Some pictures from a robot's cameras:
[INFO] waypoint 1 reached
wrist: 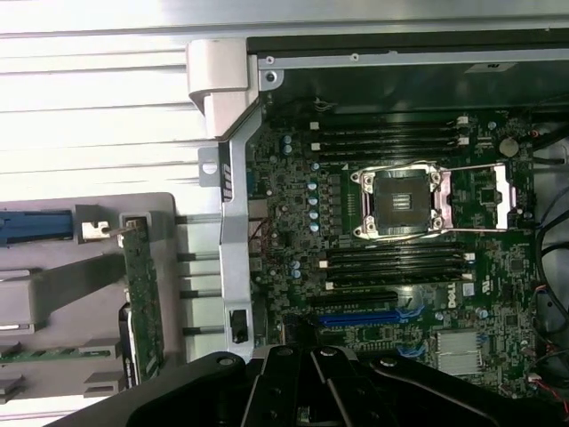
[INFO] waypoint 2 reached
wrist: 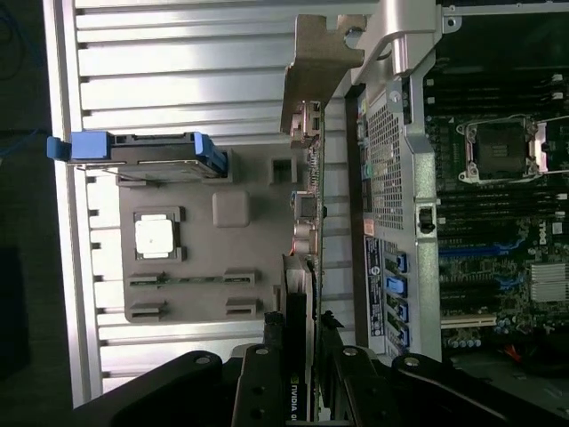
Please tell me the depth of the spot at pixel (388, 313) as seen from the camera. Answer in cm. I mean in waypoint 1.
35.6
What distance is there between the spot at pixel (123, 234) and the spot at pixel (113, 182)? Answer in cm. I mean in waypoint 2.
6.5
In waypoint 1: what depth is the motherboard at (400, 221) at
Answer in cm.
35.6
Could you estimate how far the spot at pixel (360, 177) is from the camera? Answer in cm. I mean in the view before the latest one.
35.3
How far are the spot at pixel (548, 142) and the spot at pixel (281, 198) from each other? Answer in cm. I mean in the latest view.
32.0
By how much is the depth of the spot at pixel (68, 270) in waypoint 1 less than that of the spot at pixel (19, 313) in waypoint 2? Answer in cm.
99.9
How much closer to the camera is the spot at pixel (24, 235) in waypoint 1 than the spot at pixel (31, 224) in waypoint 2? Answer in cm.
102.0
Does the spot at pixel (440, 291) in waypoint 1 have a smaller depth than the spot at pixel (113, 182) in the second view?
yes
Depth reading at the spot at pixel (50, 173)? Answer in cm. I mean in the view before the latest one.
36.7
